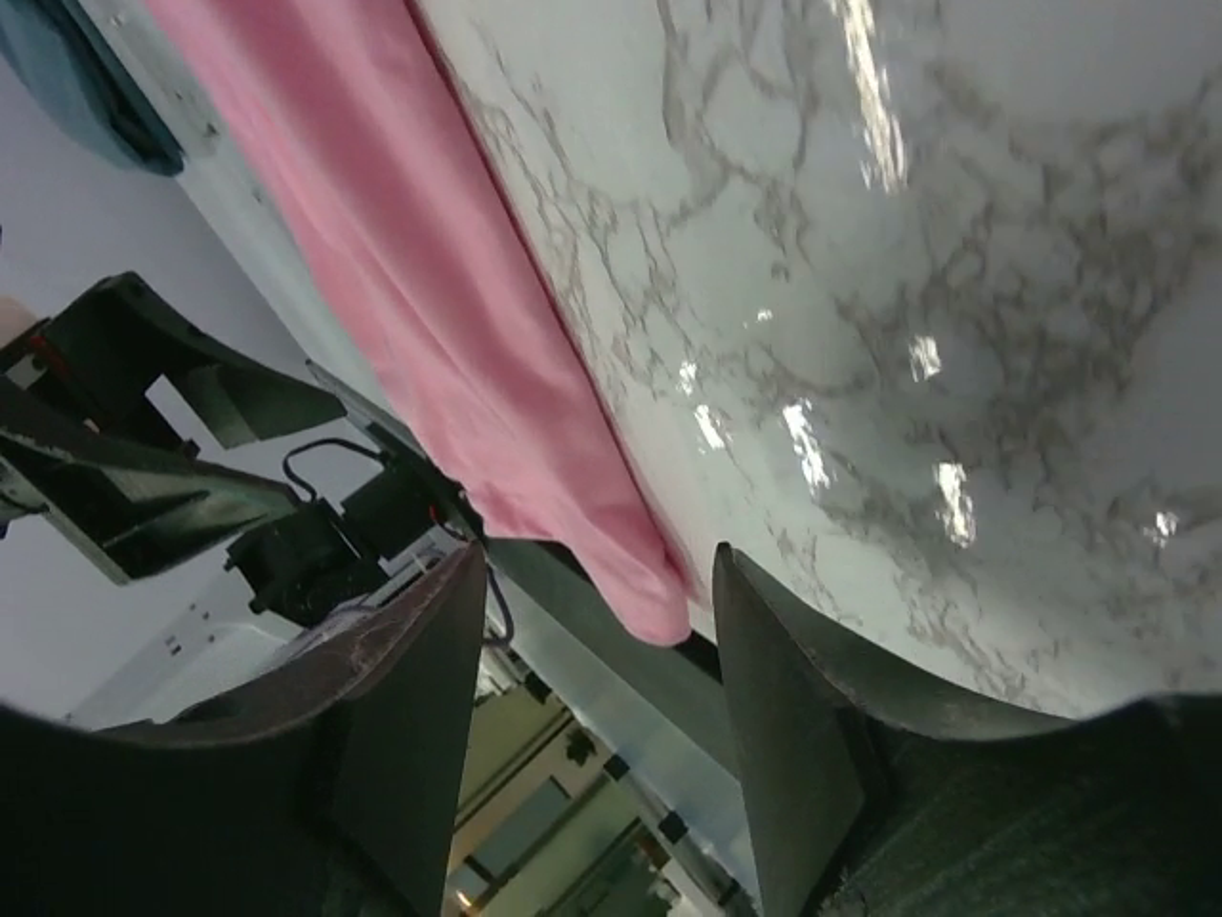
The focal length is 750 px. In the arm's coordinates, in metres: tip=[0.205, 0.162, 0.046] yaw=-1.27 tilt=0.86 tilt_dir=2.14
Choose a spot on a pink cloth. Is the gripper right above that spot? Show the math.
Pink cloth: pixel (333, 96)
Where the gripper would land: (735, 448)
Gap right in the picture ≈ -0.121 m
Gap up in the picture ≈ 0.028 m
Picture right, in the arm's axes = (cos(yaw), sin(yaw)) = (cos(-1.27), sin(-1.27)) = (0.296, -0.955)
Picture up, in the arm's axes = (-sin(yaw), cos(yaw)) = (0.955, 0.296)
Move = gap right · picture right + gap up · picture up = -0.121 · (0.296, -0.955) + 0.028 · (0.955, 0.296) = (-0.009, 0.124) m
Goal = tip + move = (0.205, 0.162) + (-0.009, 0.124) = (0.196, 0.286) m
Length of the move = √((-0.009)² + 0.124²) = 0.124 m
Lined up (within 0.02 m)? 0.124 ≥ 0.02, so no
